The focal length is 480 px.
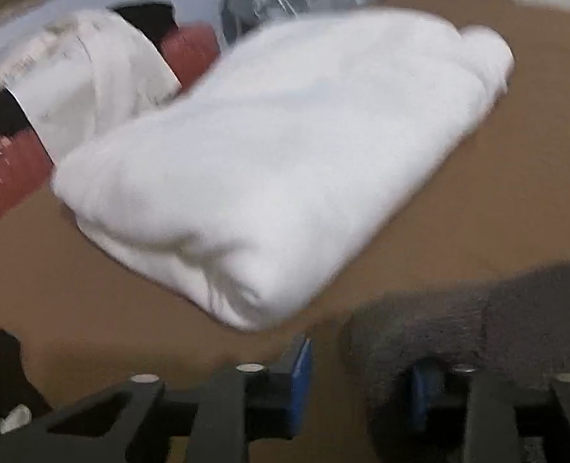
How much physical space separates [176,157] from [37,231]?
202 millimetres

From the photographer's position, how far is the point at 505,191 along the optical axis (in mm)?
364

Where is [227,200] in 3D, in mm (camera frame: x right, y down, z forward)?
(-35, -19, 294)

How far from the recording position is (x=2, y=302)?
0.367 metres

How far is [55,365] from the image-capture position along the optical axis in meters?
0.307

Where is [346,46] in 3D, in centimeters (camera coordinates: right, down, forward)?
(5.7, -18.3, 44.9)

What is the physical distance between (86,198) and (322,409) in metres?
0.237

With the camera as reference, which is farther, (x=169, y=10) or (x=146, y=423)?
(x=169, y=10)

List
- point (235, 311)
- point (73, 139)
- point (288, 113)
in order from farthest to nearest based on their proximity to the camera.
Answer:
1. point (73, 139)
2. point (288, 113)
3. point (235, 311)

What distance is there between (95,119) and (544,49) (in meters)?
0.636

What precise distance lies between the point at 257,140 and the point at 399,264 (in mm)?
134

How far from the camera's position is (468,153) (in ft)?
1.349

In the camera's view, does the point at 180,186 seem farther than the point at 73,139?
No

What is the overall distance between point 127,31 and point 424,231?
20.99 inches

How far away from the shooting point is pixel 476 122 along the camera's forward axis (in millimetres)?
426

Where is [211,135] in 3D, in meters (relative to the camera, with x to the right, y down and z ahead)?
(-0.056, -0.072, 0.359)

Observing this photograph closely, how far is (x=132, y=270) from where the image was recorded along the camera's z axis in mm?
360

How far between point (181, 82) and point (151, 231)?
448mm

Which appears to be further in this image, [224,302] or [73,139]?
[73,139]

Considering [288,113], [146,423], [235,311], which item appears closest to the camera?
[146,423]

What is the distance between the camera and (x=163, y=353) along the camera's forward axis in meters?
0.298

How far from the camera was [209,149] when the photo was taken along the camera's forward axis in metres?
0.341

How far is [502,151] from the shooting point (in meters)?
0.406
